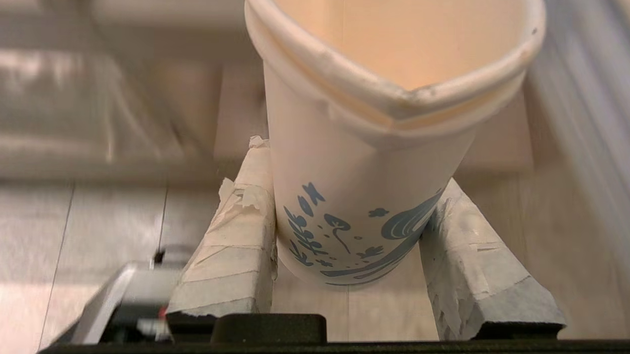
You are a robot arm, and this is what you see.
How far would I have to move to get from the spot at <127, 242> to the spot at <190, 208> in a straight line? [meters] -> It comes to 0.237 meters.
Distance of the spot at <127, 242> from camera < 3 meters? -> Yes
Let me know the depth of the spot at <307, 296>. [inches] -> Looks like 43.4 inches.
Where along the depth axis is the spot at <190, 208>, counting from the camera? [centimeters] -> It's 116.0 centimeters away.
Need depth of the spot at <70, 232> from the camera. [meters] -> Close to 1.124 meters.
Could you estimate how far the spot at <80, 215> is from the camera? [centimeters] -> 113.7 centimeters or so.
